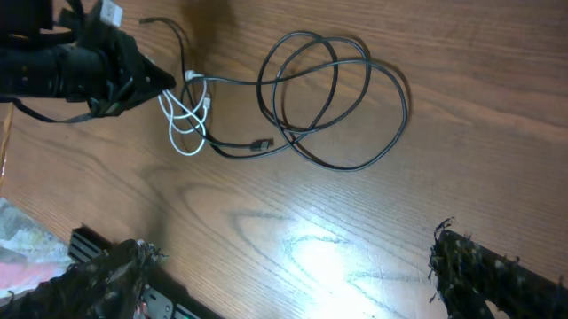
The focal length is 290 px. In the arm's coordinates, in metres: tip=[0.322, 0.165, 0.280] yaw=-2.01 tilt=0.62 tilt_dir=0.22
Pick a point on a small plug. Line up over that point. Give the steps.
Small plug: at (261, 145)
Where the gripper would land: (376, 196)
Gap right in the picture: about -0.159 m
Gap up in the picture: about 0.069 m
Picture right, in the arm's axes = (cos(yaw), sin(yaw)) = (cos(-2.01), sin(-2.01)) = (-0.425, -0.905)
Picture up, in the arm's axes = (-sin(yaw), cos(yaw)) = (0.905, -0.425)
Move = gap right * picture right + gap up * picture up = -0.159 * (-0.425, -0.905) + 0.069 * (0.905, -0.425) = (0.130, 0.115) m
Goal = tip + move = (0.322, 0.165) + (0.130, 0.115) = (0.452, 0.280) m
Distance to move = sqrt(0.130^2 + 0.115^2) = 0.174 m
Lined up to begin with (within 0.02 m)? 0.174 >= 0.02, so no
